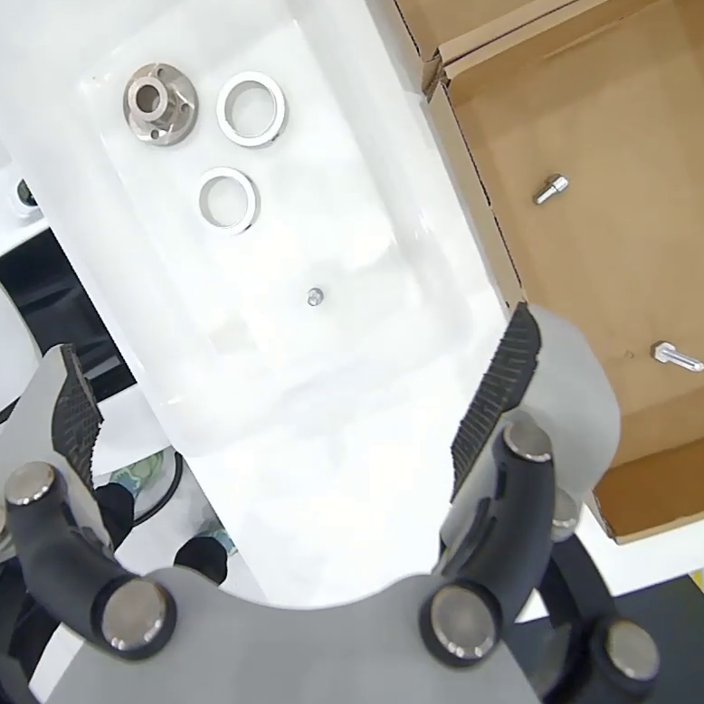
Question: Estimate depth: the metal flange. Report lengths in cm. Number only.
Answer: 29.7

Question: Ignore everything else; how wide is the metal flange? Report lengths in cm. Number only.
Answer: 5.1

Question: distance from camera to the tiny screw? Report lengths in cm. Number only.
Answer: 33.6

